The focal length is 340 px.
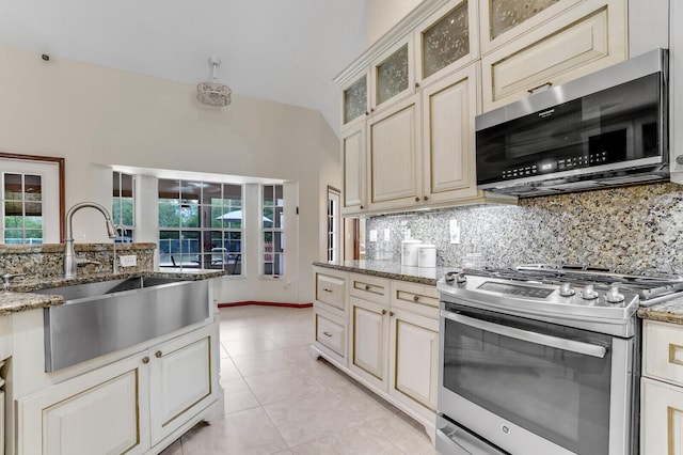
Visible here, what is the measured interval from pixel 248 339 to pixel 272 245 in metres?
2.02

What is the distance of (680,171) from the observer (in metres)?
1.25

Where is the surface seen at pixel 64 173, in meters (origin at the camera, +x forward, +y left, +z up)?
(3.84, 3.10, 0.60)

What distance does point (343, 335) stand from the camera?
2.74 m

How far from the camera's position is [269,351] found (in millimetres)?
3402

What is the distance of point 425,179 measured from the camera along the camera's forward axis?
7.76 ft

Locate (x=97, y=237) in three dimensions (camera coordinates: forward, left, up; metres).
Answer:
(4.01, 2.85, -0.12)

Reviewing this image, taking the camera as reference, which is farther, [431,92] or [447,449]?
[431,92]

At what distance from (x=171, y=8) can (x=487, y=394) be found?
4.63 m

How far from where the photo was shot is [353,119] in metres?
3.23

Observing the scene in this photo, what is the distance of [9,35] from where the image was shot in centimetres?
359

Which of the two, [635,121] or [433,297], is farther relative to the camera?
[433,297]

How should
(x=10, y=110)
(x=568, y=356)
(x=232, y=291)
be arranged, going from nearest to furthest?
(x=568, y=356) → (x=10, y=110) → (x=232, y=291)

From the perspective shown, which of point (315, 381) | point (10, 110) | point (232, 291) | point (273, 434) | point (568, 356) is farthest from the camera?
point (232, 291)

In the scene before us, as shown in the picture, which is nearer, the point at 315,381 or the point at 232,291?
the point at 315,381

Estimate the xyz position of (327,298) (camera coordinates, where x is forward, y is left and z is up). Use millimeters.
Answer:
(2969, 125, -613)

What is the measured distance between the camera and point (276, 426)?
2.07m

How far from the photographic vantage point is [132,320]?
1548mm

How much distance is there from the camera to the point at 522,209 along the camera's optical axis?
2.11 metres

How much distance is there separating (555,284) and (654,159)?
1.92 feet

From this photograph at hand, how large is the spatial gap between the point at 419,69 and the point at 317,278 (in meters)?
1.90

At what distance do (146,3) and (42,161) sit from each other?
6.74ft

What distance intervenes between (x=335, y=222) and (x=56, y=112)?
4.10 m
